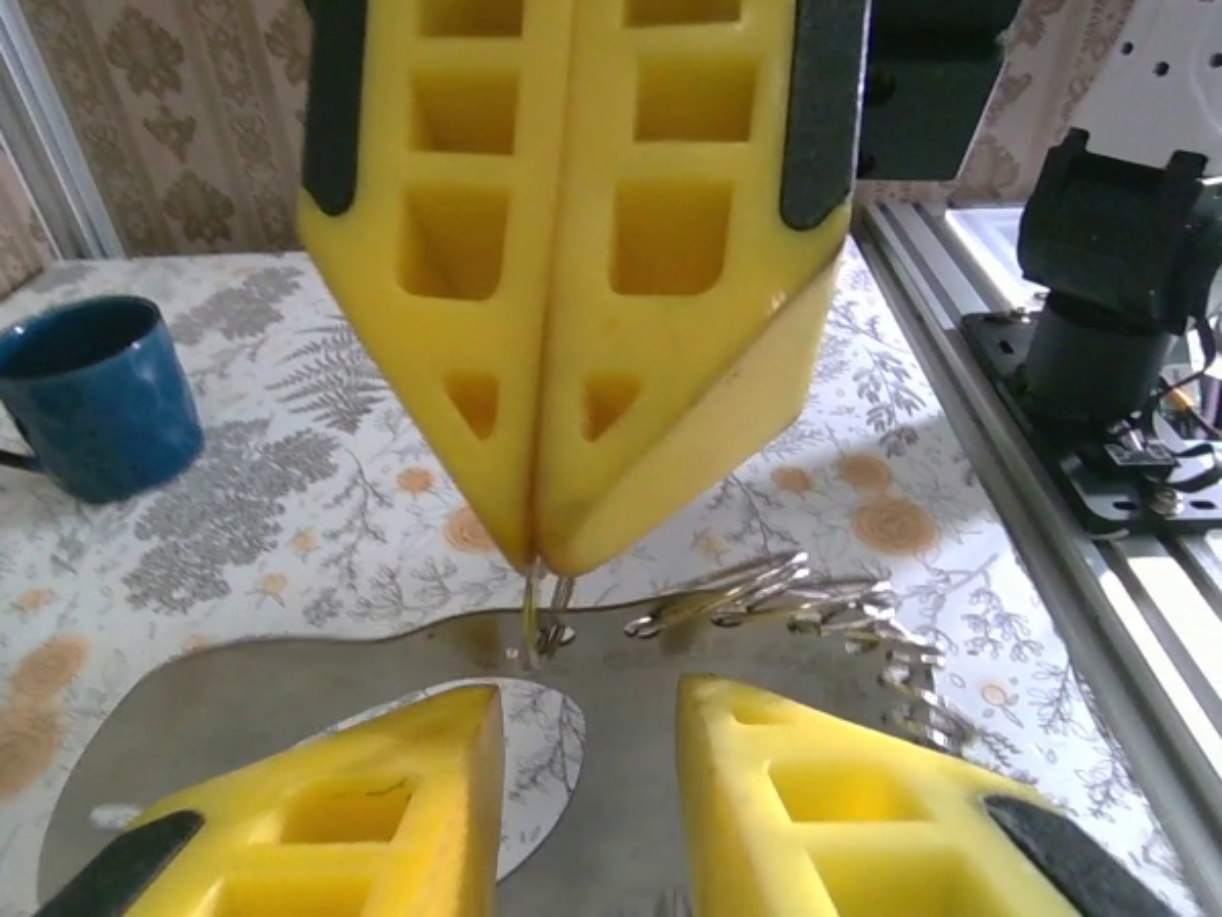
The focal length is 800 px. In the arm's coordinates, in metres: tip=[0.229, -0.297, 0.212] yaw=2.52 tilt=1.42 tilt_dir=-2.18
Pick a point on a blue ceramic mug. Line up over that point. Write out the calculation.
Blue ceramic mug: pixel (86, 396)
Going straight down, the gripper lands at: (589, 718)
Error right in the picture ≈ -0.257 m
Error up in the picture ≈ 0.275 m
Picture right, in the arm's axes = (cos(yaw), sin(yaw)) = (cos(2.52), sin(2.52)) = (-0.813, 0.582)
Picture up, in the arm's axes = (-sin(yaw), cos(yaw)) = (-0.582, -0.813)
Move = error right × picture right + error up × picture up = -0.257 × (-0.813, 0.582) + 0.275 × (-0.582, -0.813) = (0.049, -0.373) m
New position = tip + move = (0.229, -0.297) + (0.049, -0.373) = (0.278, -0.670) m
Length of the move = √(0.049² + (-0.373)²) = 0.376 m
Lined up before the move (within 0.02 m)? 0.376 ≥ 0.02, so no
